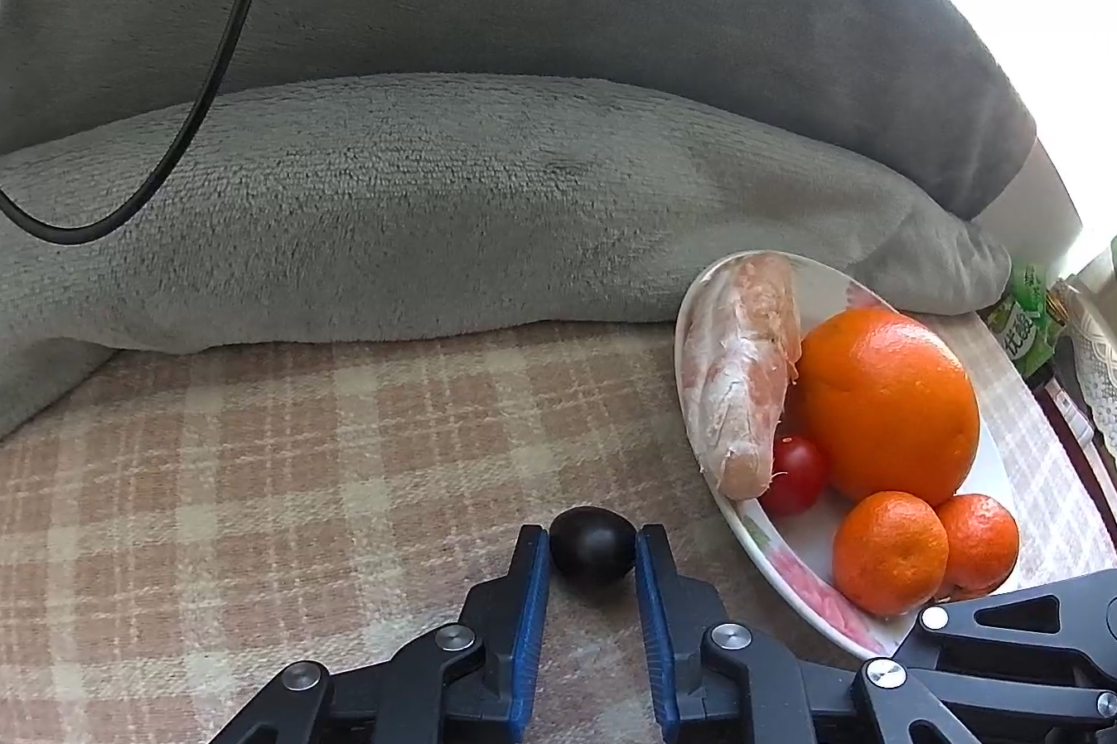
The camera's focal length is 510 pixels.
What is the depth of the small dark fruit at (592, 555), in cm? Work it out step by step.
Actual size: about 2.1 cm
Edges: (592, 506), (592, 589)
Size in pixels = 589 - 506 = 83 px
Distance from the camera = focal length * actual size / size in pixels = 510 * 2.1 / 83 = 12.9 cm
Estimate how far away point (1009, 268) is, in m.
0.329
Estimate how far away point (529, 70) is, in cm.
14.4
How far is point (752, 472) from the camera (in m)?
0.112
